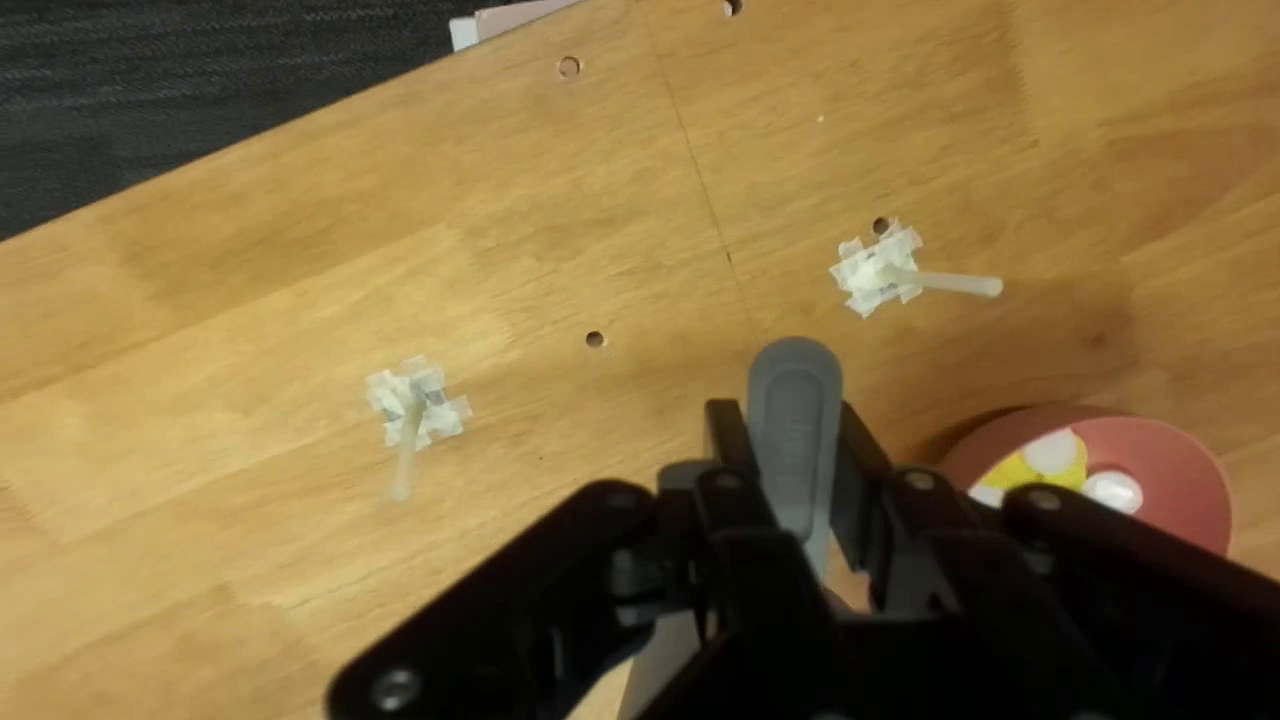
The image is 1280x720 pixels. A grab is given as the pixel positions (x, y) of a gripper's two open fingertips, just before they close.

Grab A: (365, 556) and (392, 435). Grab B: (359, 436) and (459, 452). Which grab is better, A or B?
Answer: B

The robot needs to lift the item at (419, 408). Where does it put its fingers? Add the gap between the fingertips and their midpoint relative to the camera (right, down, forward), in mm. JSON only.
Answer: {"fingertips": [[380, 442], [439, 448]], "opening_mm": 30, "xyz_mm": [-122, 43, 384]}

